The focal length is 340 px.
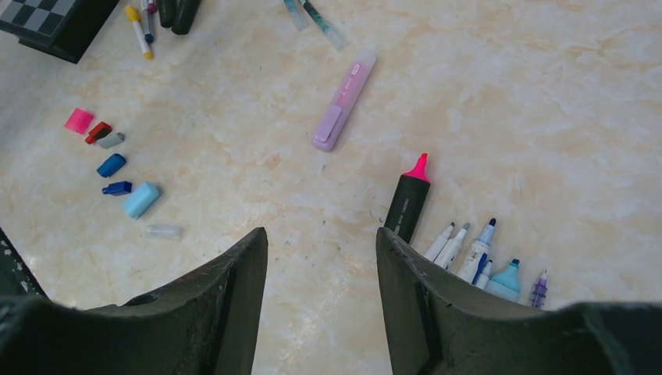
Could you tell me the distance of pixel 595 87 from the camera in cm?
29.8

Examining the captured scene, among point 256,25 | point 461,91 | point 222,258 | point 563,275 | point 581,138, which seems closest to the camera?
point 222,258

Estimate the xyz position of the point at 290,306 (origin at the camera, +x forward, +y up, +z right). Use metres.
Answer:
(0.309, -0.107, -0.037)

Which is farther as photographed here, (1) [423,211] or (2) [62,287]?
(2) [62,287]

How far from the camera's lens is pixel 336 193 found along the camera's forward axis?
33.1 centimetres

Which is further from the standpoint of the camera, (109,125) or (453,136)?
(109,125)

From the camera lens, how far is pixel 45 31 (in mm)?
478

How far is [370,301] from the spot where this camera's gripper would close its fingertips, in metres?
0.167

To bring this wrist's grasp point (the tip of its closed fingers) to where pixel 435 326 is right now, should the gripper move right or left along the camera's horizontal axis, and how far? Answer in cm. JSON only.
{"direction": "right", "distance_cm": 2.6}

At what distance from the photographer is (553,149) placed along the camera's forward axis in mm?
291

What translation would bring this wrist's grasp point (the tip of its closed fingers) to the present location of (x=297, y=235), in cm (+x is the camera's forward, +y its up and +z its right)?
(17.9, -2.4, -2.9)

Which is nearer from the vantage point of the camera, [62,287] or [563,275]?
[563,275]

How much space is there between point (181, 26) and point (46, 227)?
1.016ft

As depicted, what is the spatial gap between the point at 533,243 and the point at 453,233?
6.3 cm

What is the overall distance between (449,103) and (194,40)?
34.1 cm

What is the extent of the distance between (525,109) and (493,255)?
0.139 meters

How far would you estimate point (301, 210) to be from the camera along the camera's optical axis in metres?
0.335

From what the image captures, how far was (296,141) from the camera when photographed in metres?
0.360

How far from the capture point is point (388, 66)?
35.9 cm

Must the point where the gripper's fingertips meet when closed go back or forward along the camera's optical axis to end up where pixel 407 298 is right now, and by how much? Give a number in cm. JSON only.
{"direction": "back", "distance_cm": 5.5}

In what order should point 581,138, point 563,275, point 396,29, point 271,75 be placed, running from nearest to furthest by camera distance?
1. point 563,275
2. point 581,138
3. point 396,29
4. point 271,75

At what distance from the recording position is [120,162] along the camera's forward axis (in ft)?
1.335

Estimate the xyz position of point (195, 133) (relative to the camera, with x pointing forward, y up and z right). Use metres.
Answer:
(0.399, 0.066, -0.161)

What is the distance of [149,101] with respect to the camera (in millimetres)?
436

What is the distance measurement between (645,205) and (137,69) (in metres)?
0.579

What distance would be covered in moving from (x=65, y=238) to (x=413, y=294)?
0.467m

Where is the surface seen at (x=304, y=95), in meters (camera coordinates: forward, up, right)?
(0.375, 0.105, -0.030)
